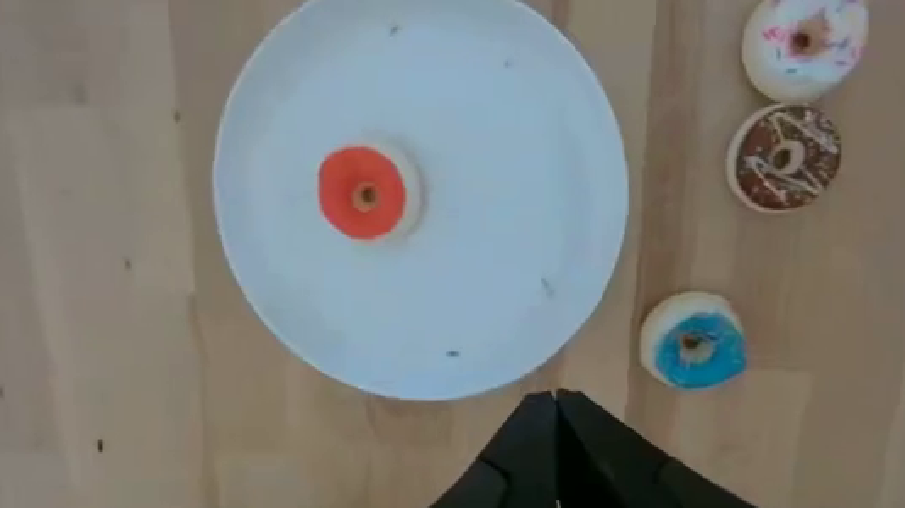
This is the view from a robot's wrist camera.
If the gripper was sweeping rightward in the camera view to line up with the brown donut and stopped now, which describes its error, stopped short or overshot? Stopped short.
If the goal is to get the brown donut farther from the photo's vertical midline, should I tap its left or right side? Left.
